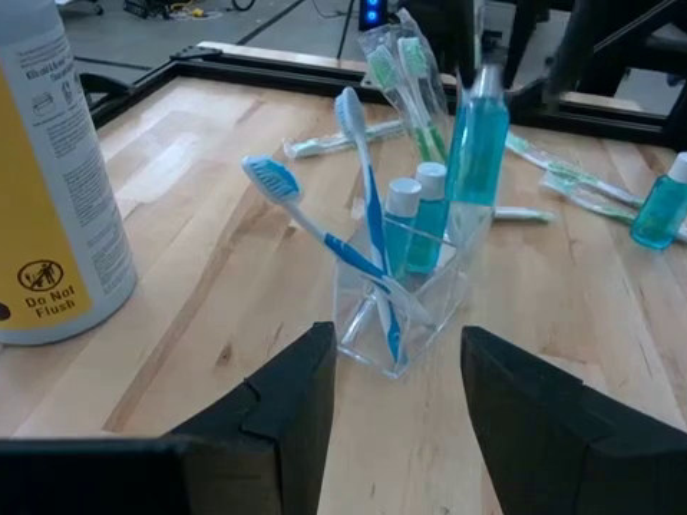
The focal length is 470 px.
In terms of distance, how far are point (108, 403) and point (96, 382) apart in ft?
0.06

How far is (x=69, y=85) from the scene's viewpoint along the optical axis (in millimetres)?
253

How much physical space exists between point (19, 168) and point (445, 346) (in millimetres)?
279

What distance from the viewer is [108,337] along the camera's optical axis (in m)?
0.32

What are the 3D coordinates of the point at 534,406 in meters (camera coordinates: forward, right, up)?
(0.070, 0.029, -0.023)

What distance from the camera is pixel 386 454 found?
26.7 centimetres

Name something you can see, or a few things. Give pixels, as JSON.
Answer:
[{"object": "toothbrushing station", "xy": [399, 310]}]

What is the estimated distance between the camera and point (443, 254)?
1.210ft

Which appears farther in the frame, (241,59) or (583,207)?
(241,59)

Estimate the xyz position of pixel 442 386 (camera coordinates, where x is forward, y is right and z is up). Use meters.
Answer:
(0.304, 0.066, -0.085)

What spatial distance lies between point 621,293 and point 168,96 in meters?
0.60

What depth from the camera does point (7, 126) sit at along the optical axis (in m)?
0.23

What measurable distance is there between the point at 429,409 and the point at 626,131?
0.55 metres

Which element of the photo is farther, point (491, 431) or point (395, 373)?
point (395, 373)

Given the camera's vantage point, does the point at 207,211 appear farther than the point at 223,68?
No

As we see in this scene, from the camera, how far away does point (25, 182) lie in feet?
0.82

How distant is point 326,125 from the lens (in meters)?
0.61

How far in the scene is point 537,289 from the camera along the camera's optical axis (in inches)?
15.13
